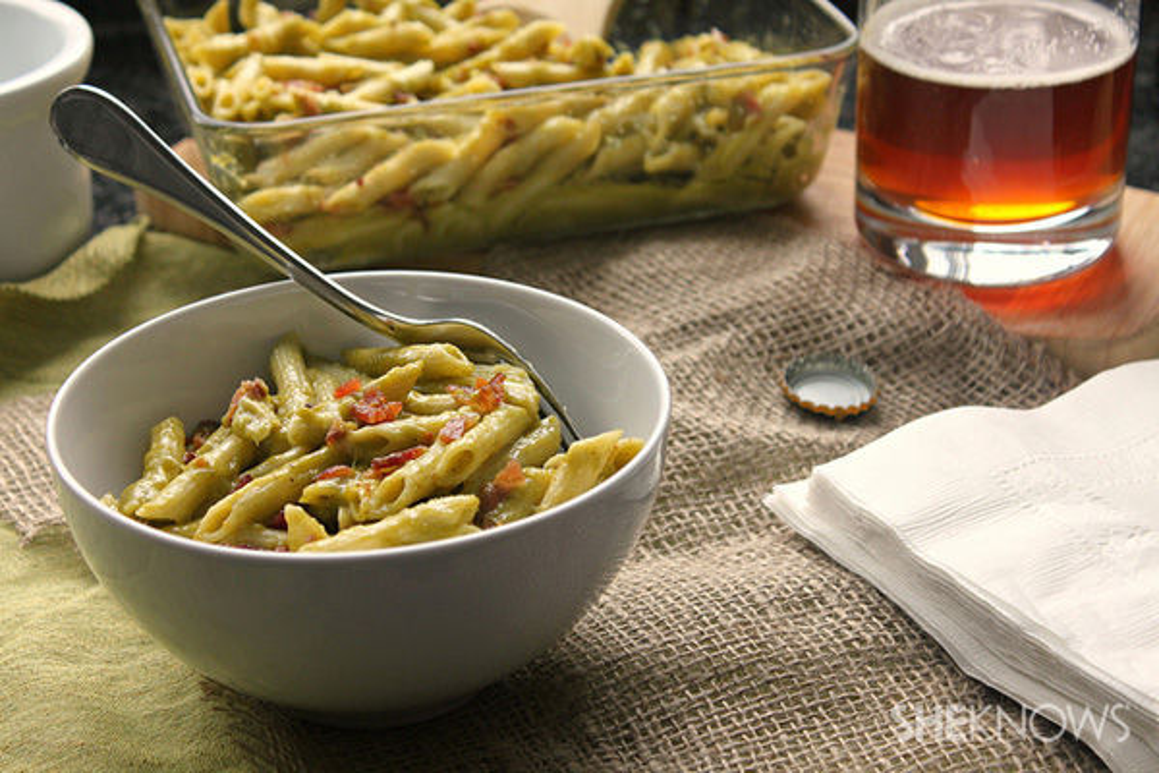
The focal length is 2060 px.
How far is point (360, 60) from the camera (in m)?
0.78
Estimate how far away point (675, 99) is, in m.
0.75
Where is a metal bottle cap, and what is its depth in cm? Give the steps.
Location: (829, 385)
Edge pixels: (781, 377), (876, 393)
Span in pixels = √((876 - 781)² + (393 - 377)²) = 96 px
Actual span ≈ 3.2 cm
Distance from the camera = focal length · actual span / span in pixels = 2060 · 3.2 / 96 = 68.7 cm
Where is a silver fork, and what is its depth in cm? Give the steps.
Location: (205, 201)
Edge pixels: (55, 109), (576, 433)
Span in pixels = √((576 - 55)² + (433 - 109)²) = 614 px
Actual span ≈ 15.8 cm
Distance from the camera = focal length · actual span / span in pixels = 2060 · 15.8 / 614 = 53.0 cm
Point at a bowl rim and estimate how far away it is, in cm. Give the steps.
Location: (381, 553)
Edge pixels: (45, 449), (671, 414)
Span in pixels = √((671 - 45)² + (449 - 414)²) = 627 px
Actual span ≈ 14.6 cm
Distance from the camera = focal length · actual span / span in pixels = 2060 · 14.6 / 627 = 48.0 cm
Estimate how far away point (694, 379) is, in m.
0.68
